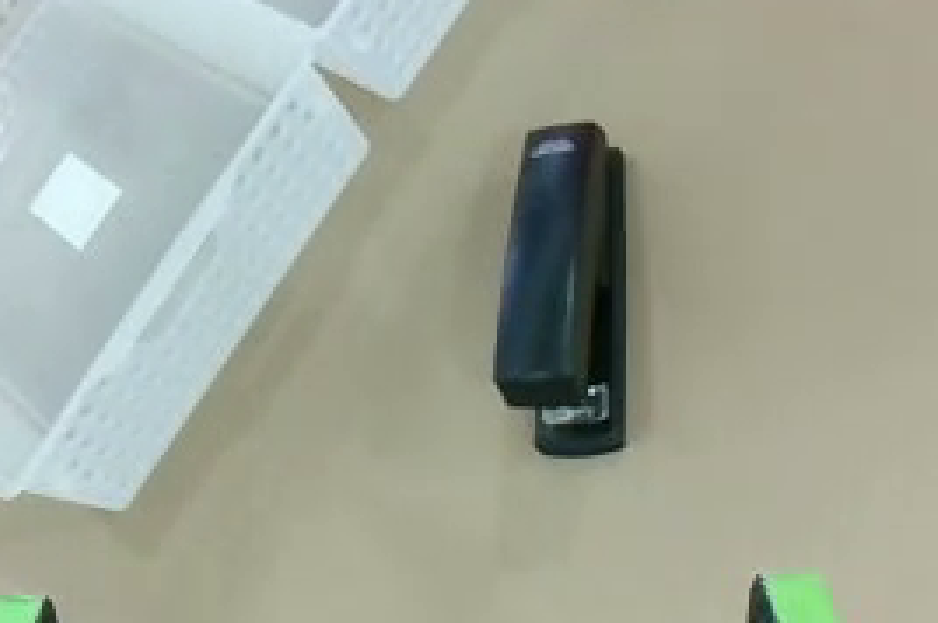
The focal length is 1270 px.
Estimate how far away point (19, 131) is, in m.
0.66
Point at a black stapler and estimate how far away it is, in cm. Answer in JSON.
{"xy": [561, 337], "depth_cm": 41.1}
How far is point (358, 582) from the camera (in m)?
0.47
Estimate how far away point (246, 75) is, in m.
0.58
